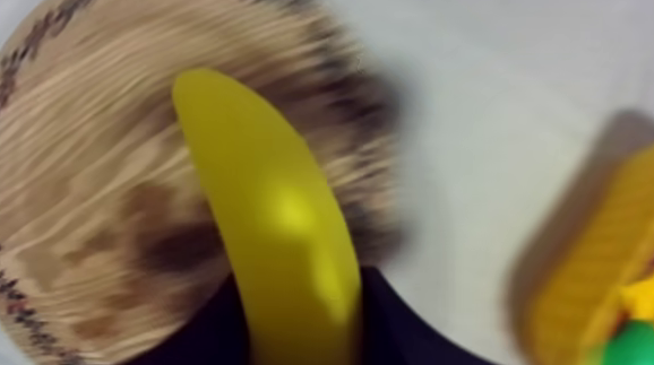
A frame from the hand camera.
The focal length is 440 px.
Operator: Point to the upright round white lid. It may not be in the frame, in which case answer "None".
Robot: None
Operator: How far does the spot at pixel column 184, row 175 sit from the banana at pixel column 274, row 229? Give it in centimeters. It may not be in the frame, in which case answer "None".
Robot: Close to 17.7 cm.
